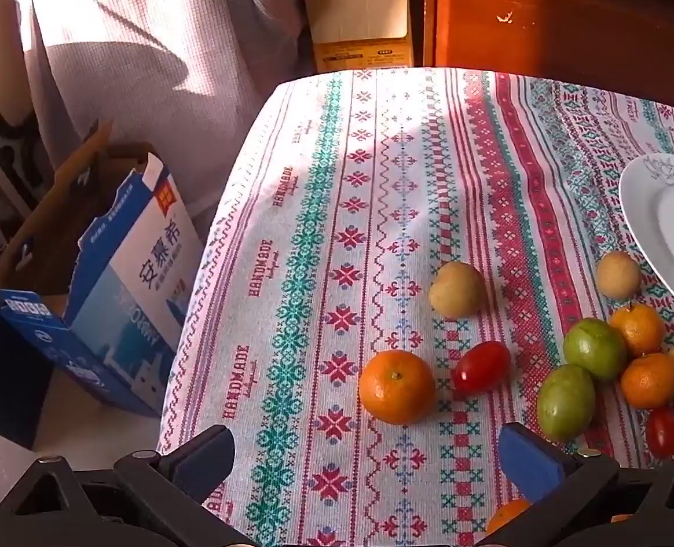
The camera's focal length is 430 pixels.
Guess how far point (x=14, y=458) is from the lens. Answer in centimetres. Point (x=14, y=458) sits about 29.5 centimetres away.
From the camera, how far is point (x=273, y=244)? Answer in centimetres. Somewhere near 26.1 centimetres.
How far back from the lens is point (x=25, y=452)? Answer in centimetres. Its depth is about 31.8 centimetres.
Is point (x=546, y=345) more distant from the camera than 30 centimetres? Reply YES or NO. NO
